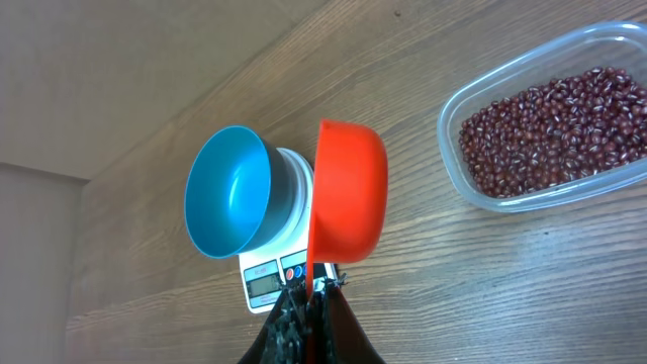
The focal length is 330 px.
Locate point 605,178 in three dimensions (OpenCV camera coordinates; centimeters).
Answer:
(19.4, -0.1, 22.1)

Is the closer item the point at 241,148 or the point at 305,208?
the point at 305,208

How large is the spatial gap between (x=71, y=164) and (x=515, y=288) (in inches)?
39.20

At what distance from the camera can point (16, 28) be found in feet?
1.585

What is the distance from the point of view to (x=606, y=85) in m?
0.261

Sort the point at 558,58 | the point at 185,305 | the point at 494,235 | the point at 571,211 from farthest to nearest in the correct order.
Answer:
the point at 185,305 > the point at 494,235 > the point at 571,211 > the point at 558,58

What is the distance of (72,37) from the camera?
20.07 inches

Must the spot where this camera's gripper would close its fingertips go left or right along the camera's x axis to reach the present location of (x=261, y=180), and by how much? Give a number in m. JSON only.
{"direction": "left", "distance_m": 0.084}

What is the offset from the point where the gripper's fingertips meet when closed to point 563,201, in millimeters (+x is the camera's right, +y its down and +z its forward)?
(177, -19, 142)

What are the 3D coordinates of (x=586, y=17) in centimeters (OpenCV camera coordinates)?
(25.0, -15.4, 30.7)

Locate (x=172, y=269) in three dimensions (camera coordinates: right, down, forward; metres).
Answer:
(-0.281, 0.168, 0.619)

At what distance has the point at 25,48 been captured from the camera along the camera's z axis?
0.514 m

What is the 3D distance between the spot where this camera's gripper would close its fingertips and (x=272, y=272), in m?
0.367

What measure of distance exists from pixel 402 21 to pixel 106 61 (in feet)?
1.623

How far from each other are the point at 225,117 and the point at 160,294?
0.361m

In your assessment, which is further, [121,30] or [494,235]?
[121,30]

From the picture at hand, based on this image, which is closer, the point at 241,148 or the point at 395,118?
the point at 395,118

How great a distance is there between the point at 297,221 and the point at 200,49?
365 millimetres

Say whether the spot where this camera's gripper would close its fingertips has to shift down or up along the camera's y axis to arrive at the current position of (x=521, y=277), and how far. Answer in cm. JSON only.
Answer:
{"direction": "down", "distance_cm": 5.3}

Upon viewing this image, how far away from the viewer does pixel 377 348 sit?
36.1 centimetres

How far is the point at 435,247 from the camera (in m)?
0.346

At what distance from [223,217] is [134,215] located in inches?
15.63

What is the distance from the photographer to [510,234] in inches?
12.15

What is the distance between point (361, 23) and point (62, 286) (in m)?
0.994

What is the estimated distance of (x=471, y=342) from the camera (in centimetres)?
30.9

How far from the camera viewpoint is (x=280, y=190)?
38.0 cm

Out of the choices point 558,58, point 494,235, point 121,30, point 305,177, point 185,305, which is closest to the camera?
point 558,58
